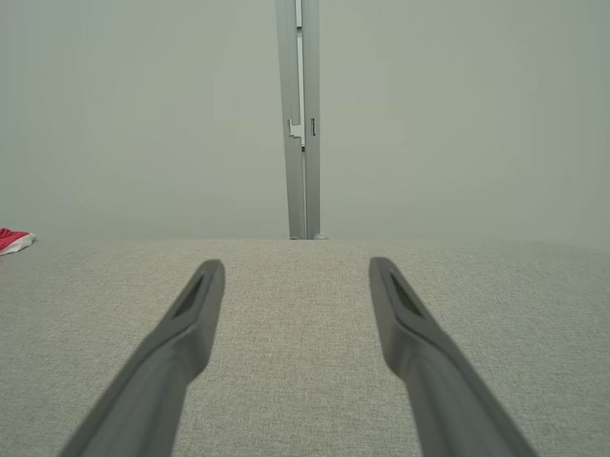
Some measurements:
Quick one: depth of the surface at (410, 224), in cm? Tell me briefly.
Somewhere near 75.8 cm.
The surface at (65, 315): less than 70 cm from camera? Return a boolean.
True
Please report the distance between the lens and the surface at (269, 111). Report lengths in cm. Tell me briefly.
About 69.5 cm.
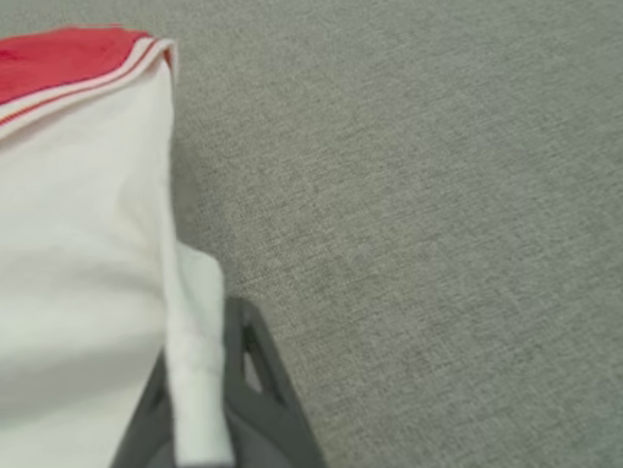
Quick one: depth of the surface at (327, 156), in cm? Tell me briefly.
Somewhere near 19.8 cm.
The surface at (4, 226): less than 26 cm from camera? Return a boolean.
True
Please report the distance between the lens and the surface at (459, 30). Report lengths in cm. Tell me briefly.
About 25.0 cm.
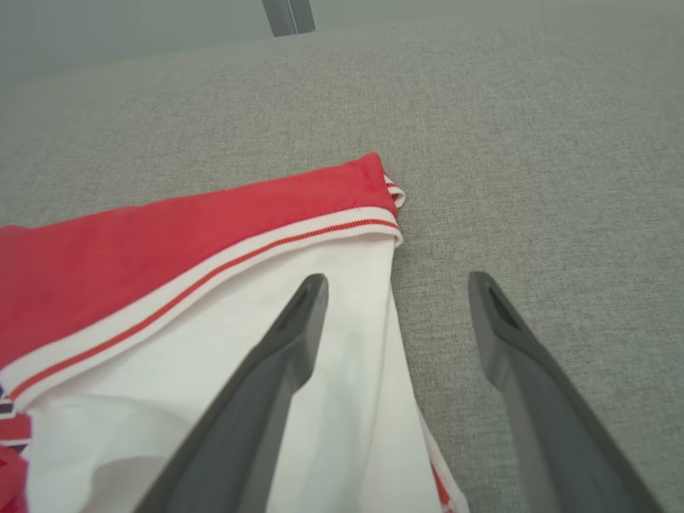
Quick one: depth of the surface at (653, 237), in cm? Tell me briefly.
Somewhere near 15.0 cm.
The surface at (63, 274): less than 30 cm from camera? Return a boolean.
True
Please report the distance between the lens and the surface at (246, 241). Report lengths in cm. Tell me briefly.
About 17.6 cm.
